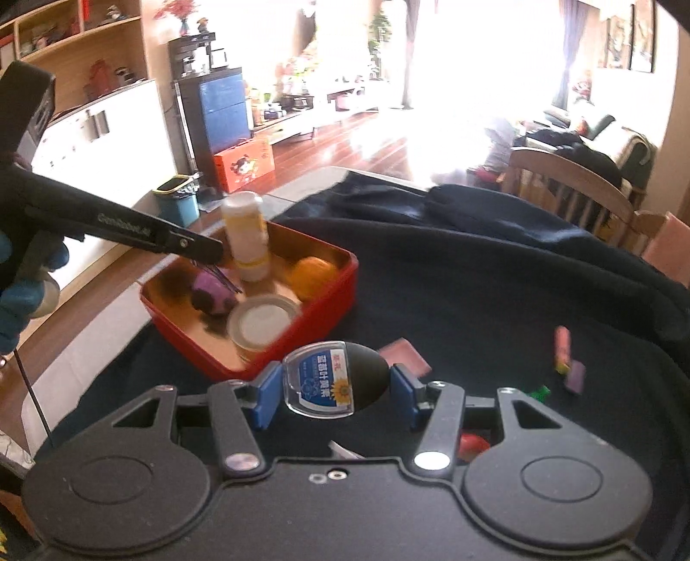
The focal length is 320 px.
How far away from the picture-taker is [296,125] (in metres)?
2.726

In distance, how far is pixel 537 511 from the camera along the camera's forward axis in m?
0.037

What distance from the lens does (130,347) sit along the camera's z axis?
319 millimetres

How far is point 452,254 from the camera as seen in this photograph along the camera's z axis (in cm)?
39.6

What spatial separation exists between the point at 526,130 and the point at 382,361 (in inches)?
104.92

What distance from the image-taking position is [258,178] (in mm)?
2395

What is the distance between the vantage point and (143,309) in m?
0.376

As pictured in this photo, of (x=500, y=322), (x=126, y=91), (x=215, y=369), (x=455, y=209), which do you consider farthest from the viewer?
(x=126, y=91)

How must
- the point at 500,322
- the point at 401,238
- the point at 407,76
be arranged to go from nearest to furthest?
the point at 500,322
the point at 401,238
the point at 407,76

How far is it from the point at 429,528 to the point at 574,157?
6.380 ft

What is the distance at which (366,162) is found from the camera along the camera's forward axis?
105.88 inches

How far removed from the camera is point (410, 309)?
0.372 m

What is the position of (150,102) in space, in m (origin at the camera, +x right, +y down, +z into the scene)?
(-1.159, -1.181, 1.467)

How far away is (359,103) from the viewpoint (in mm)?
3489

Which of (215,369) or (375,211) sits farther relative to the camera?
(375,211)

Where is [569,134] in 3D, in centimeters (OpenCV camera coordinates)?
(160.4, -110.9, 160.2)

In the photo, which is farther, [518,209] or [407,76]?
[407,76]

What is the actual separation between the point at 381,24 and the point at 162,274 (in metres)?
4.604

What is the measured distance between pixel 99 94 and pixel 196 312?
2.077 metres

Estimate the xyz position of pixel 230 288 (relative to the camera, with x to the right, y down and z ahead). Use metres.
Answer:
(-0.121, -0.007, 0.345)

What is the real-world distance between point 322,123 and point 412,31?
7.442 ft

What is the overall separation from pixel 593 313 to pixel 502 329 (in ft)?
0.497

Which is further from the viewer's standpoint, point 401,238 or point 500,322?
point 401,238
